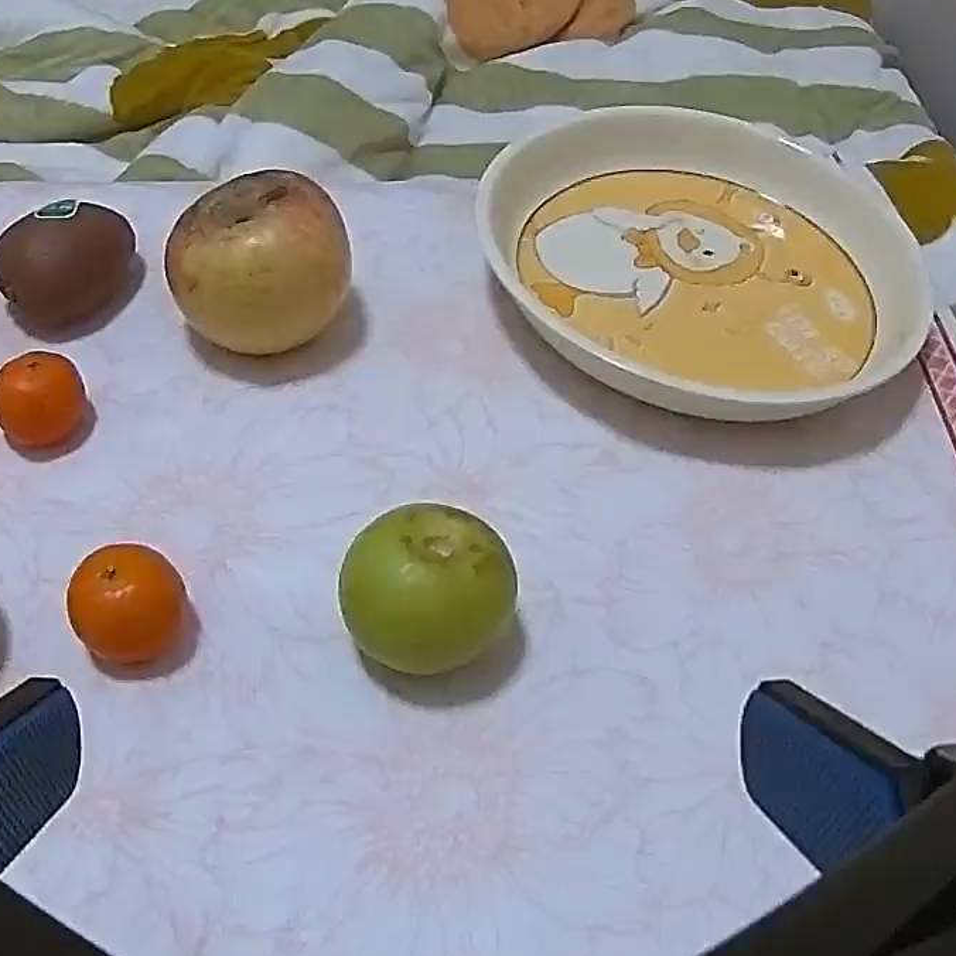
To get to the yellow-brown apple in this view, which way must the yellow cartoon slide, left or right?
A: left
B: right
A
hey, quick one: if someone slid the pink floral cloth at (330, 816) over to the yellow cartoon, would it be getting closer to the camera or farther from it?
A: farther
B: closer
A
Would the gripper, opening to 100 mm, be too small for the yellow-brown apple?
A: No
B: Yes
A
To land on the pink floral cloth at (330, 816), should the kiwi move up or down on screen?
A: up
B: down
B
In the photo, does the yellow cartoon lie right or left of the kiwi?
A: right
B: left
A
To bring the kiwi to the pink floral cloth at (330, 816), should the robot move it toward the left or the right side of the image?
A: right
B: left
A
